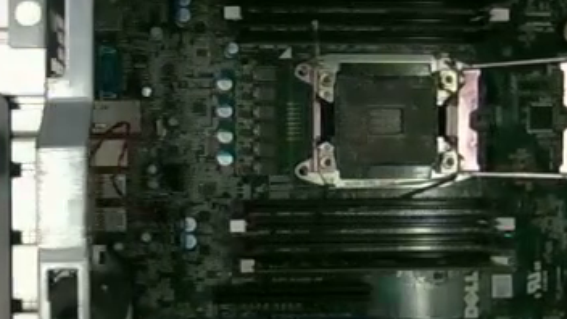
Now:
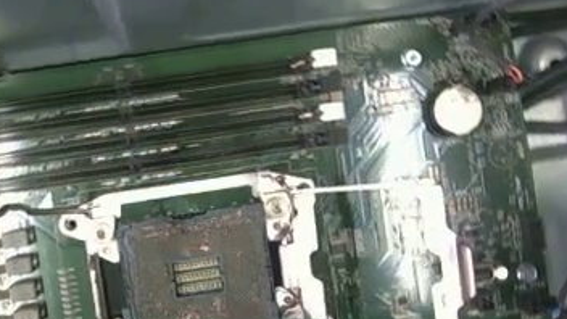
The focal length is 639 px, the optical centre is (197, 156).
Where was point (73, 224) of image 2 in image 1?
[304, 72]
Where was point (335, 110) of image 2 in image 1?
[502, 14]
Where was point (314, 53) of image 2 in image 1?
out of view
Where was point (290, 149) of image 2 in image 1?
[459, 42]
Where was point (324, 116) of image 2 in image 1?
[493, 18]
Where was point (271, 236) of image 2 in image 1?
[439, 101]
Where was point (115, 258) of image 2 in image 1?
[330, 99]
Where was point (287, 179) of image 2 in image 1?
[456, 62]
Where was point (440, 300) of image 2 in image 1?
out of view
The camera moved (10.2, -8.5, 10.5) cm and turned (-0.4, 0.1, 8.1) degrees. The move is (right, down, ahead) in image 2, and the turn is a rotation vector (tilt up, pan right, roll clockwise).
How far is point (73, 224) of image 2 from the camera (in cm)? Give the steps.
Match in image 1: (304, 72)
Lens distortion: small
With the camera's turn undone = (304, 72) rotated by (0.4, -0.1, -8.1) degrees = (290, 53)
Disparity in x = 290 - 73 = 217 px
Pixels from centre = 290 - 197 = 93 px
Depth = (focal length * move right - pixels from centre * move ahead) / disparity = (639 * 10.2 - 93 * 10.5) / 217 = (6517.8 - 976.5) / 217 = 5541.3 / 217 = 25.5 cm
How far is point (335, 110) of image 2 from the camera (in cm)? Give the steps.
Match in image 1: (502, 14)
Lens distortion: small
With the camera's turn undone = (502, 14) rotated by (0.4, -0.1, -8.1) degrees = (478, -32)
Disparity in x = 478 - 335 = 143 px
Pixels from centre = 478 - 197 = 281 px
Depth = (focal length * move right - pixels from centre * move ahead) / disparity = (639 * 10.2 - 281 * 10.5) / 143 = (6517.8 - 2950.5) / 143 = 3567.3 / 143 = 24.9 cm
